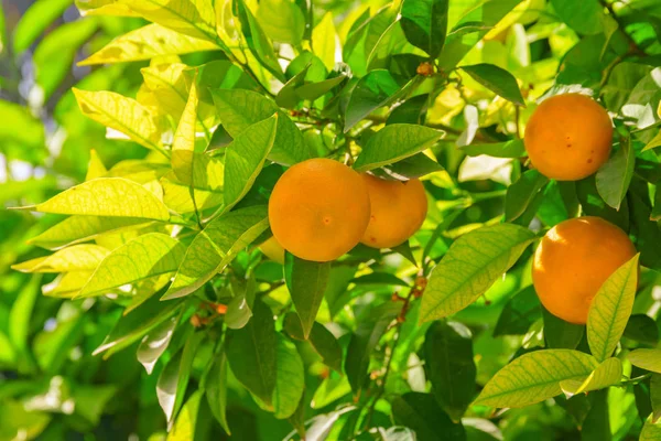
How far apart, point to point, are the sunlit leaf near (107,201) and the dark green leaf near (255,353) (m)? They're about 0.156 m apart.
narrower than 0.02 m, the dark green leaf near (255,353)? no
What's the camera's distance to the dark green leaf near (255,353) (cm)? I'd say 86.5 cm.
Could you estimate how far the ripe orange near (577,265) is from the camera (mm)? 796 mm.
